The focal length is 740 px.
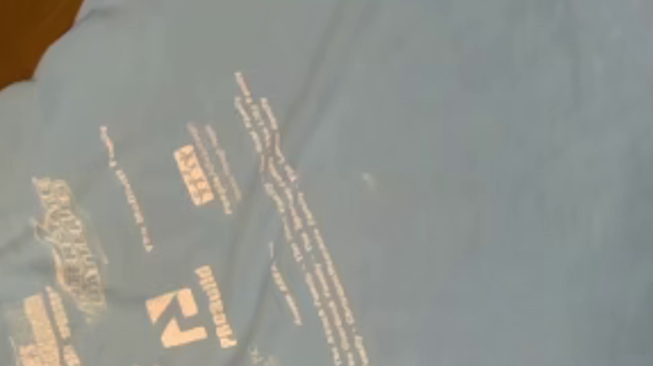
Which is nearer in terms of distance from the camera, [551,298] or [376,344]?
[551,298]

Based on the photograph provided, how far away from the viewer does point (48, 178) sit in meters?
0.553

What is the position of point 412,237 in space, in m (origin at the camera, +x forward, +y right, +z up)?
(0.414, 0.046, -0.030)

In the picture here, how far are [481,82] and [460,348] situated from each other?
142 mm

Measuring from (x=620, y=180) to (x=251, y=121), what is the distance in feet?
0.692

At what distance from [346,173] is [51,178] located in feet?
0.835

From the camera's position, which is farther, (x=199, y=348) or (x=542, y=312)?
(x=199, y=348)

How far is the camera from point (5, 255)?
588 mm

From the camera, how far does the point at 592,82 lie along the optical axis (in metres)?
0.362

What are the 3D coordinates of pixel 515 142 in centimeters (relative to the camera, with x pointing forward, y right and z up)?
(38.2, 9.3, 2.1)

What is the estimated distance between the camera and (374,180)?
0.421m

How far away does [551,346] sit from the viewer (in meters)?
0.383

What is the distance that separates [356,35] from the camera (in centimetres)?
41.8

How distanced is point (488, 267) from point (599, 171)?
7.3 cm

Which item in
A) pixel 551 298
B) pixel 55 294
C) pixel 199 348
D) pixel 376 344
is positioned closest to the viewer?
pixel 551 298

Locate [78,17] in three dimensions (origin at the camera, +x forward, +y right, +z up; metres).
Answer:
(0.521, -0.181, 0.121)

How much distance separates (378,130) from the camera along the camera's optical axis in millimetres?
417

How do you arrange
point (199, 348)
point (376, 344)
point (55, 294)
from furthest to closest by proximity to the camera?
point (55, 294) → point (199, 348) → point (376, 344)

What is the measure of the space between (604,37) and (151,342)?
0.350 m

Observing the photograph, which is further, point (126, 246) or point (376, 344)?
point (126, 246)

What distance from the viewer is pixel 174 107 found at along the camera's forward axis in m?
0.486

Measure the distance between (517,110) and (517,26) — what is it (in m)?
0.042

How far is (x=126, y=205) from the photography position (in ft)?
1.693
